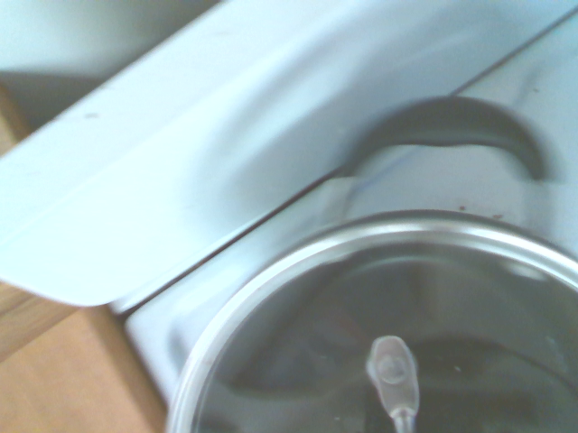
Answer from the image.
Less than 63 centimeters from the camera: is that where the surface at 494,187 is?
Yes
how far away is the surface at 449,170 from the camera in this shot
(in centimetres)
29.2
How much distance separates the camera from the surface at 182,347? (in centimetres)
30.3
Looking at this photo, what's the depth of the surface at 453,174? (in centimetres)
29.1
For this image, determine the depth of the surface at 81,383. (in centimetres)
29.5
i need the depth for the surface at 93,413
(in centimetres)
29.3
